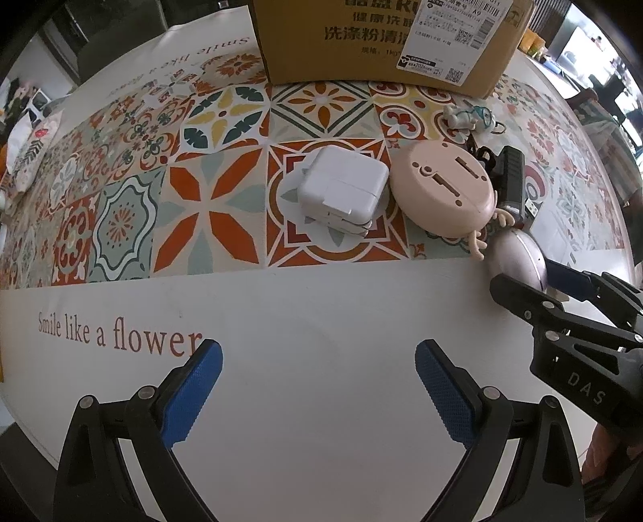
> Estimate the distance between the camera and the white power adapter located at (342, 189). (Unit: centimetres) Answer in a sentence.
Looking through the camera, the white power adapter located at (342, 189) is about 12.4cm away.
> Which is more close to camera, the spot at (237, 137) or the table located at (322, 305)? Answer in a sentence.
Comparing how far the spot at (237, 137) and the table located at (322, 305) are from the camera, the nearer is the table located at (322, 305).
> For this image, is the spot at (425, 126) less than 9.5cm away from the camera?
No
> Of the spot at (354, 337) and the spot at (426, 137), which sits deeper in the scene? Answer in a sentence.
Of the two, the spot at (354, 337) and the spot at (426, 137), the farther is the spot at (426, 137).
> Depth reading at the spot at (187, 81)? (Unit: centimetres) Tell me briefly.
The spot at (187, 81) sits 19.1cm from the camera.
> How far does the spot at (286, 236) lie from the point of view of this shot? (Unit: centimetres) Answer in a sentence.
Looking through the camera, the spot at (286, 236) is about 14.9cm away.
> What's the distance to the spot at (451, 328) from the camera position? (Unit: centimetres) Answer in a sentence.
The spot at (451, 328) has a depth from the camera of 13.5cm.
